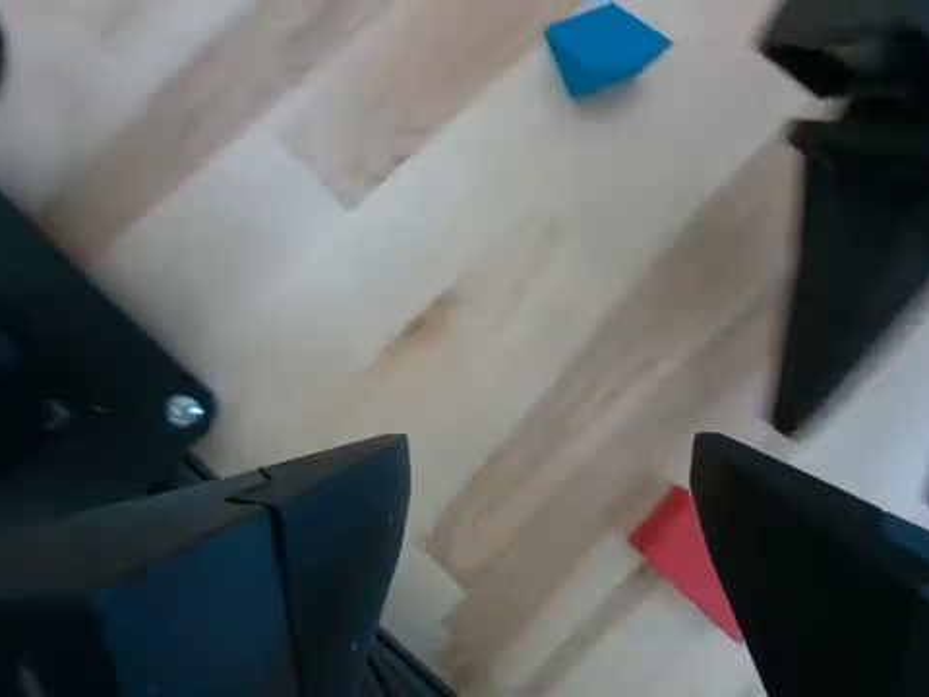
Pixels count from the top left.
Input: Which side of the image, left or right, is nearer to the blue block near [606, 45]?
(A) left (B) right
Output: B
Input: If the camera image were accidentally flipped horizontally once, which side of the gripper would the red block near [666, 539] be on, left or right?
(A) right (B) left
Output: B
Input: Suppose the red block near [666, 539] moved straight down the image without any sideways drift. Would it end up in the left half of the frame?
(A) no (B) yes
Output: A
